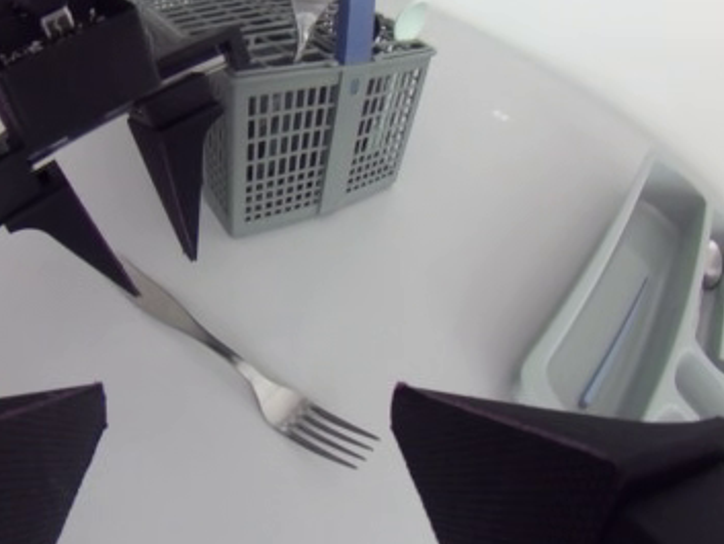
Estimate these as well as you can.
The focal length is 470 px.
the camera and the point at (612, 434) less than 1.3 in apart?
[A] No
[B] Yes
A

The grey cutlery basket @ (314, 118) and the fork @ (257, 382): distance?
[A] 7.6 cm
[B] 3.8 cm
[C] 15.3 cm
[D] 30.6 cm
C

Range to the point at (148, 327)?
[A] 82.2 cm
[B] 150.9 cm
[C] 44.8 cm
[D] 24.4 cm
D

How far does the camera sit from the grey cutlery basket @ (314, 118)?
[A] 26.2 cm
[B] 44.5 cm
A

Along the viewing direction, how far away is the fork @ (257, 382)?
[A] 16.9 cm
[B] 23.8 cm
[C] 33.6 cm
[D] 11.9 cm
B

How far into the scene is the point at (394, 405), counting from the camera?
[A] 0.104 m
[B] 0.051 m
A

